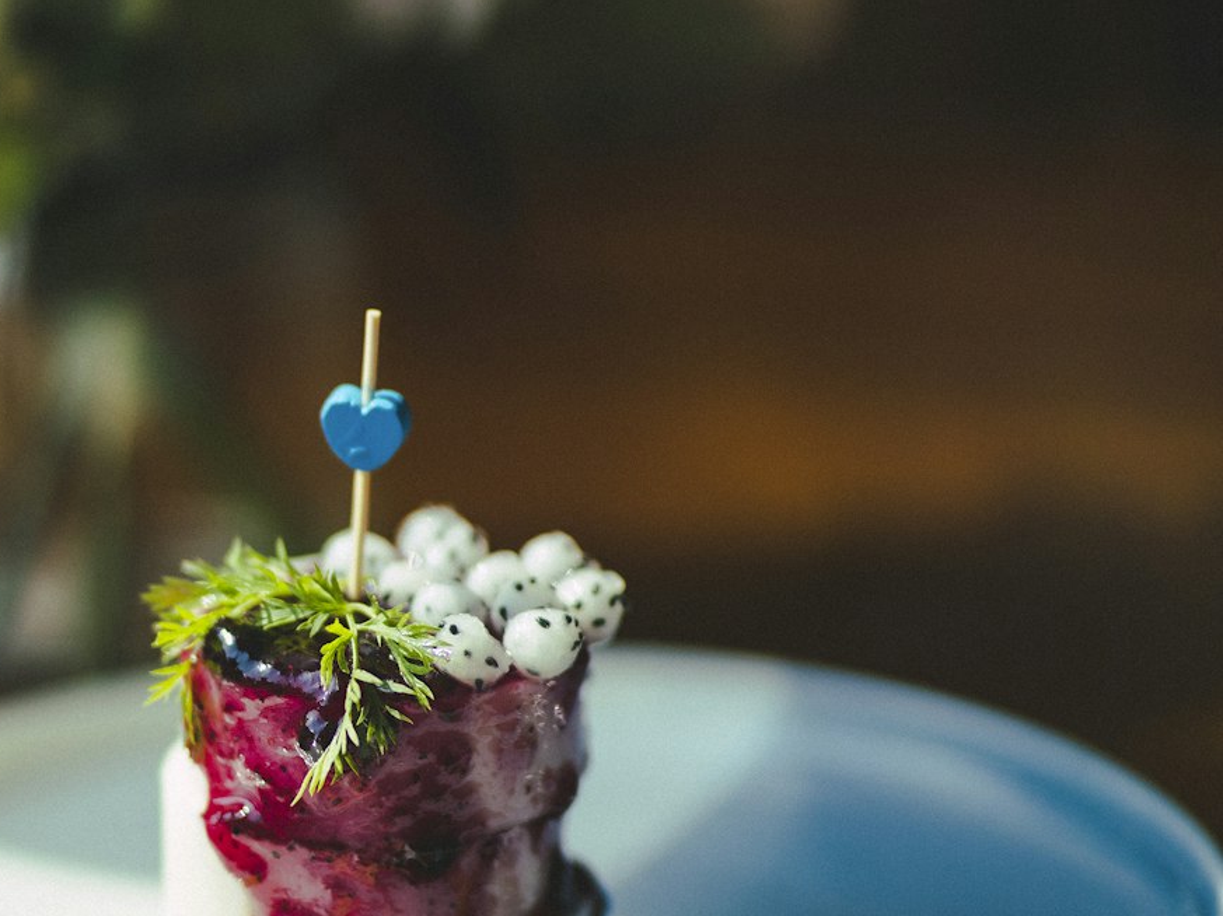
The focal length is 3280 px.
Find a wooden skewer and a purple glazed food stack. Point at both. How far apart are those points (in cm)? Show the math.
Wooden skewer: pixel (363, 476), depth ~ 51.9 cm
Purple glazed food stack: pixel (405, 852), depth ~ 51.1 cm
Gap across the image ~ 5.9 cm
Depth gap = 51.9 - 51.1 = 0.8 cm
Distance = sqrt(gap across the image**2 + depth gap**2) = sqrt(5.9**2 + 0.8**2) = 6.0 cm
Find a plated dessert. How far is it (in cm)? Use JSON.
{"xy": [385, 881], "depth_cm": 51.2}
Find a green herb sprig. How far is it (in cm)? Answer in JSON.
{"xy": [313, 625], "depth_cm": 51.2}
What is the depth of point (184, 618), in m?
0.528
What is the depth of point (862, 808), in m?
0.604
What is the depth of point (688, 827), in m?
0.606
